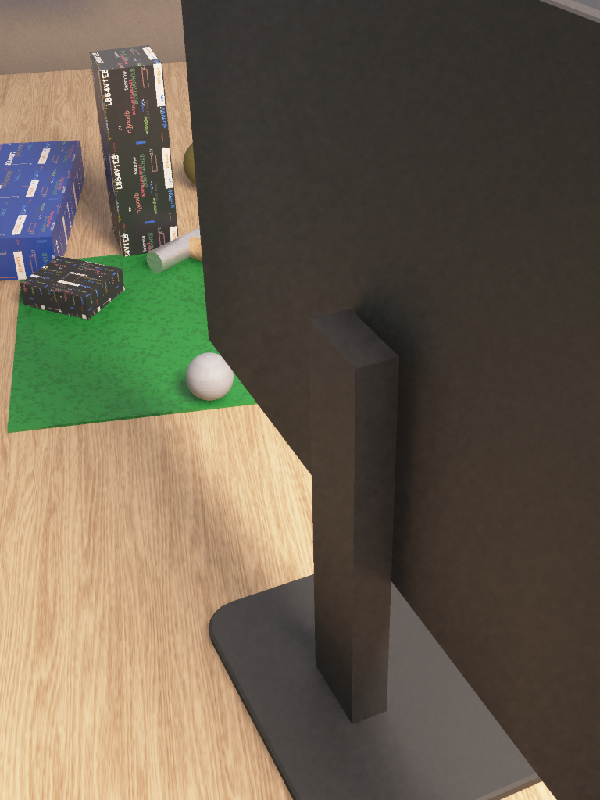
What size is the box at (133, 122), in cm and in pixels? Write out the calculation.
True size ~ 22.7 cm
Edges: (124, 48), (151, 250)
Size in pixels = sqrt((151 - 124)**2 + (250 - 48)**2) = 204 px
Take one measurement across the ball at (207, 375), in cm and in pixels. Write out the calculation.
True size ~ 4.3 cm
Edges: (192, 360), (225, 393)
Size in pixels = sqrt((225 - 192)**2 + (393 - 360)**2) = 47 px
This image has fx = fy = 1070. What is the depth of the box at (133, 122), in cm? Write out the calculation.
Distance = focal length * true size / size in pixels = 1070 * 22.7 / 204 = 119.1 cm
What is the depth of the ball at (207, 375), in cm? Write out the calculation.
Distance = focal length * true size / size in pixels = 1070 * 4.3 / 47 = 97.9 cm
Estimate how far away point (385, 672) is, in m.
0.670
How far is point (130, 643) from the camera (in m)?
0.759
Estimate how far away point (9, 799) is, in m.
0.655
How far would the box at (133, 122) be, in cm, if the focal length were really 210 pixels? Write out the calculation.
Distance = focal length * true size / size in pixels = 210 * 22.7 / 204 = 23.4 cm
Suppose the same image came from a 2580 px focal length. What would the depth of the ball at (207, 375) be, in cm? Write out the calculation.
Distance = focal length * true size / size in pixels = 2580 * 4.3 / 47 = 236.0 cm
